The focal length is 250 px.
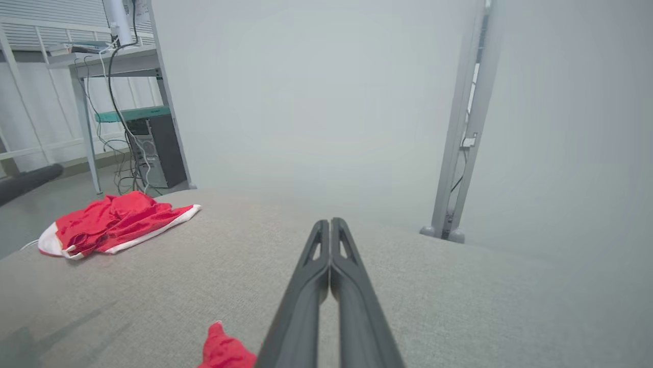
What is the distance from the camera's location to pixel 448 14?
1.688 feet

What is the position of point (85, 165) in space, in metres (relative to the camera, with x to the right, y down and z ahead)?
(-2.076, -0.333, 2.122)

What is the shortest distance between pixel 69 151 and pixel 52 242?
248.5 centimetres

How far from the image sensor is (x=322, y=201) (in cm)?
83.2

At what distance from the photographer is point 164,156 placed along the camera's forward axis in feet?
5.493

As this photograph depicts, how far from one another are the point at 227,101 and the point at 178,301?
2.421 feet

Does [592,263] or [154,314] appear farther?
[592,263]

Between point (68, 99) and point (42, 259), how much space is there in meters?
2.551

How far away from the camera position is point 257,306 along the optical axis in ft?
0.902

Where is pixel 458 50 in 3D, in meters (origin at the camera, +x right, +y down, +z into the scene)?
(0.285, -0.329, 0.531)

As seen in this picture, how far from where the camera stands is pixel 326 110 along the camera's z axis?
0.709 meters

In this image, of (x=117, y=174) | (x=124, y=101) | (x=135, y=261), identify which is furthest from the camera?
(x=124, y=101)

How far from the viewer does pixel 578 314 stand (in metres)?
0.262

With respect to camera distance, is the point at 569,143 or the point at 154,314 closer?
the point at 154,314

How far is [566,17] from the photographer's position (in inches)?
17.24

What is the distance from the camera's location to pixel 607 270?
21.73 inches

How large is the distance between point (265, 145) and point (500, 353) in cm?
79.5

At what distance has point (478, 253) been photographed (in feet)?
1.245

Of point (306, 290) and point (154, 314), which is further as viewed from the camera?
point (154, 314)

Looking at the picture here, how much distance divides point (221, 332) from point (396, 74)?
2.062ft

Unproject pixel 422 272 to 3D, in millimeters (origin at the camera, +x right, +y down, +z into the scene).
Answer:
(127, 89, 328)

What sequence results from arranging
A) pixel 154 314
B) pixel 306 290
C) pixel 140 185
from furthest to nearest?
pixel 140 185 → pixel 154 314 → pixel 306 290

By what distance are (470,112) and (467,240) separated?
33.7 centimetres
